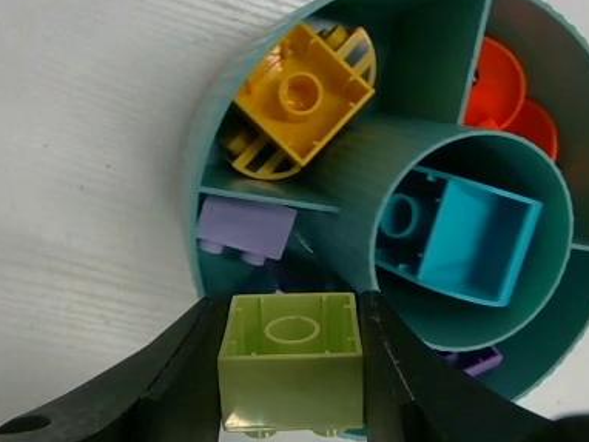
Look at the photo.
### What is the distance between the camera and the spot at (137, 143) (cm)? No need to be exact.
25 cm.

### Depth of the spot at (97, 259) from the viewer (cm)? No need to be exact.
26 cm.

### Seen from the camera, which is farther off, the spot at (400, 190) or the spot at (85, 107)?
The spot at (85, 107).

### the depth at the spot at (187, 305) (cm)? No need to be exact.
27 cm.

### How far is the spot at (23, 382) from me, looking through this camera (cm)? No need to be exact.
26 cm.

